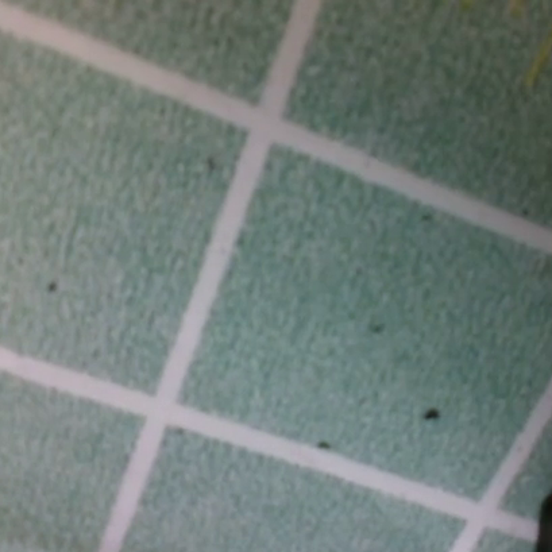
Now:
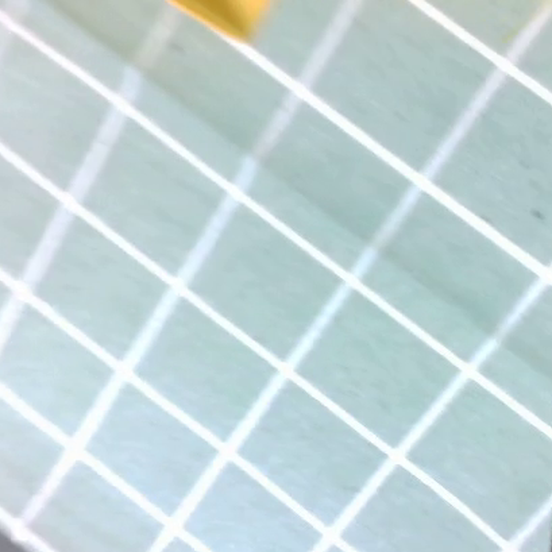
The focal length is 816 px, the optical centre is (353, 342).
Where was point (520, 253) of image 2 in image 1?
[416, 488]
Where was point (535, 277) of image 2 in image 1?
[457, 522]
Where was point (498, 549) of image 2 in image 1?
out of view
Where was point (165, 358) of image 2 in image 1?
out of view
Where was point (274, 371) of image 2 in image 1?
out of view
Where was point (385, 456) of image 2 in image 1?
out of view
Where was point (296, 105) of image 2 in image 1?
out of view
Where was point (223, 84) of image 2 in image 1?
out of view
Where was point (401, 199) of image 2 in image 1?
[133, 453]
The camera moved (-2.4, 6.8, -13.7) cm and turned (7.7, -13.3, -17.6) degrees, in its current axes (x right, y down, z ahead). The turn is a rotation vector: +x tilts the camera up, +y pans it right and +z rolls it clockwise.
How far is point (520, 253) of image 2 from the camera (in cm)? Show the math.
Match in image 1: (416, 488)
Lens distortion: small
With the camera's turn undone = (416, 488) rotated by (-7.7, 13.3, 17.6) degrees = (547, 656)
Disparity in y = 656 - 253 = 403 px
Pixels from centre = 656 - 342 = 314 px
Depth = (focal length × move down - pixels from centre × move ahead) / disparity = (816 × 6.8 - 314 × (-13.7)) / 403 = (5548.8 - (-4301.8)) / 403 = 9850.6 / 403 = 24.4 cm
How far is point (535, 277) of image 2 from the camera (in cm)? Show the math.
Match in image 1: (457, 522)
Lens distortion: small
With the camera's turn undone = (457, 522) rotated by (-7.7, 13.3, 17.6) degrees = (580, 709)
Disparity in y = 709 - 277 = 432 px
Pixels from centre = 709 - 342 = 367 px
Depth = (focal length × move down - pixels from centre × move ahead) / disparity = (816 × 6.8 - 367 × (-13.7)) / 432 = (5548.8 - (-5027.9)) / 432 = 10576.7 / 432 = 24.5 cm
